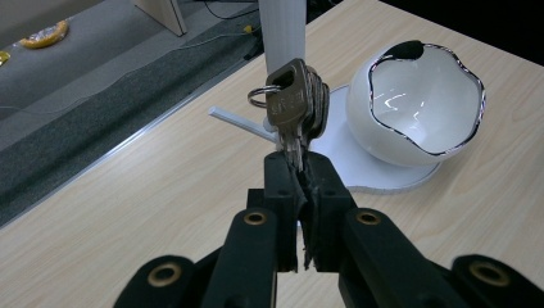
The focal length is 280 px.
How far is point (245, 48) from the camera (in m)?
1.547
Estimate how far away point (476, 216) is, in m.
0.302
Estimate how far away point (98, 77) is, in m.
1.507
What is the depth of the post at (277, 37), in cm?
11.6
